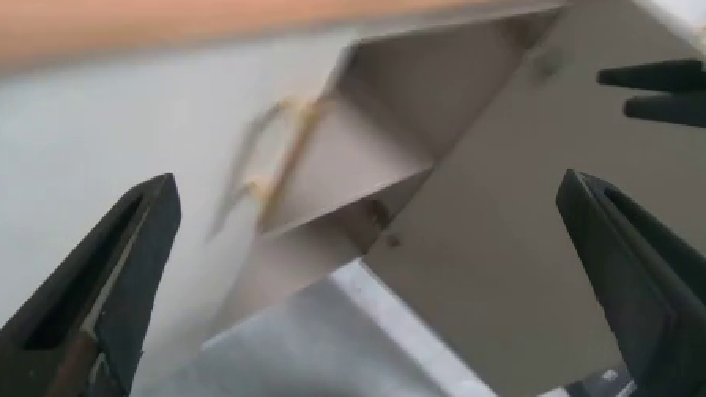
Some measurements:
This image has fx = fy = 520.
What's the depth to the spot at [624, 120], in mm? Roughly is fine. About 618 mm.
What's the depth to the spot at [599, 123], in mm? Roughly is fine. About 638 mm.
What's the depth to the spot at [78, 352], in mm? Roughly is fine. About 76 mm.
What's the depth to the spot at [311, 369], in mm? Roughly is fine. About 970 mm.
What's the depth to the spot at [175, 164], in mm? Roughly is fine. About 290 mm.
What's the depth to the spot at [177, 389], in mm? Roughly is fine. About 841 mm.
